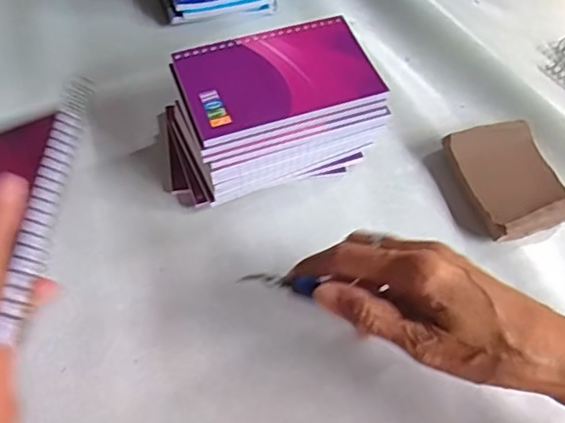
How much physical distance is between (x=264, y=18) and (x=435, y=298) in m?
0.336

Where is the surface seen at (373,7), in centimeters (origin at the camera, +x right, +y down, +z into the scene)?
(8.2, -18.5, 52.6)

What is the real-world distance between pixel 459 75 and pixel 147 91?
0.260 metres

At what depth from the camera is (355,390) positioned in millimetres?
349

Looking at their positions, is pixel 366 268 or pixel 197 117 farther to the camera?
pixel 197 117

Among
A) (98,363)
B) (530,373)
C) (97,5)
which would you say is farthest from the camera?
(97,5)

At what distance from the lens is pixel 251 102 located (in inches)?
14.84

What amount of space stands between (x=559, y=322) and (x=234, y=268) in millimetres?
199

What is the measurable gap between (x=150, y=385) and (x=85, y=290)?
7.8 cm

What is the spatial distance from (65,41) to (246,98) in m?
0.212

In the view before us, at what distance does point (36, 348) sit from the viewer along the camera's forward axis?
0.354m

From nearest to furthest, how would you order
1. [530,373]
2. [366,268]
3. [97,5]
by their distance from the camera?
[530,373]
[366,268]
[97,5]

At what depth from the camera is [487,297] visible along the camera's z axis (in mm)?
271

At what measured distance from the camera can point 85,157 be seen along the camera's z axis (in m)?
0.431

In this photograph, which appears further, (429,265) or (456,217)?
(456,217)

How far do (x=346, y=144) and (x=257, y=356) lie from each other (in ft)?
0.536

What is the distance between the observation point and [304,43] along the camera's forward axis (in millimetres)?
409

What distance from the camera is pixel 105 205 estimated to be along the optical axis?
40.7cm

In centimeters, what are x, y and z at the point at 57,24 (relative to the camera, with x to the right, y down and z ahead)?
(-19.8, -16.5, 50.0)

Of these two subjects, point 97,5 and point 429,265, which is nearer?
point 429,265

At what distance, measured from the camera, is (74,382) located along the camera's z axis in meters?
0.350

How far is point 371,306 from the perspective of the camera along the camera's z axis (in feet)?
0.934

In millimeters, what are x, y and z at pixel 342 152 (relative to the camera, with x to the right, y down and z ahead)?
(44, -43, 426)
